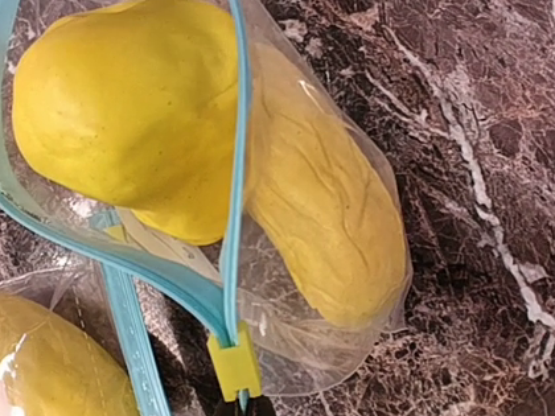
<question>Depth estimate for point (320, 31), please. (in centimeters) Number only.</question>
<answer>20.3</answer>
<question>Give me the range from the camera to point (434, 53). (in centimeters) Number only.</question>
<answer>19.1</answer>
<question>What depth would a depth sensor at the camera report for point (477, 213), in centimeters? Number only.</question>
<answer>18.1</answer>
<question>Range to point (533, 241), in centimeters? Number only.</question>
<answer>17.4</answer>
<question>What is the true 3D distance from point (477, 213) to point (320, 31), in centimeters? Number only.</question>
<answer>11.0</answer>
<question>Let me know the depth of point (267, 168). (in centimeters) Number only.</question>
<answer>13.4</answer>
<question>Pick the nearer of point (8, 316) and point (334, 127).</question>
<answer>point (334, 127)</answer>
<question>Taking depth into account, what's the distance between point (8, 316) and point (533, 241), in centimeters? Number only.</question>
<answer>23.3</answer>
